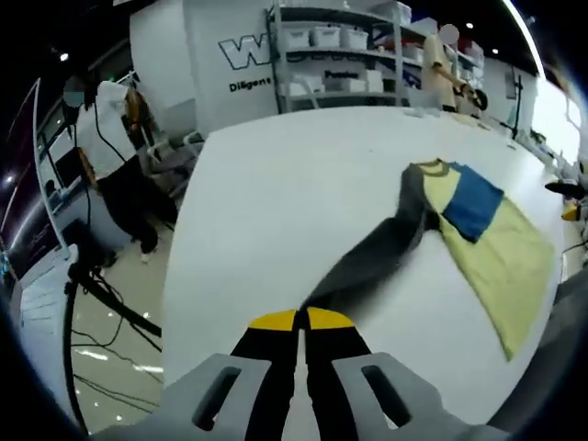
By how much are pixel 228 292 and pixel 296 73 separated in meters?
2.708

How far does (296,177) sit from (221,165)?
0.234 m

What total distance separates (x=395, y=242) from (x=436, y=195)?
0.180 meters

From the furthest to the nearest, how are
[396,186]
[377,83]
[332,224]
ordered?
1. [377,83]
2. [396,186]
3. [332,224]

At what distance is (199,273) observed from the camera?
24.5cm

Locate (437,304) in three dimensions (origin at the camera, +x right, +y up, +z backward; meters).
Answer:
(0.167, -0.101, -0.173)

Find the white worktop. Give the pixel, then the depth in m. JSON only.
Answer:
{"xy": [277, 184], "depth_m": 0.386}

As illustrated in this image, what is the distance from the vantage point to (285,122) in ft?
2.454

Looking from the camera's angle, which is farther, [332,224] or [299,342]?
[332,224]

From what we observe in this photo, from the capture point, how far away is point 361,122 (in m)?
0.675

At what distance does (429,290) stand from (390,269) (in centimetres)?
6.0

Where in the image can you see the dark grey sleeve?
(367, 266)

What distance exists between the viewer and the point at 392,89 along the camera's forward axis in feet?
7.168

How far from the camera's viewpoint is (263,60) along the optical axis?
1799 mm

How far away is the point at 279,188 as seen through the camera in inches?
14.75

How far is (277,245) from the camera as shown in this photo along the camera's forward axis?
0.270 m

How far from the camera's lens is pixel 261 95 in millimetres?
2097

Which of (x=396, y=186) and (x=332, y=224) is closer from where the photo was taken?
(x=332, y=224)

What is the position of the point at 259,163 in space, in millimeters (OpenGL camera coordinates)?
(-97, 140, -468)
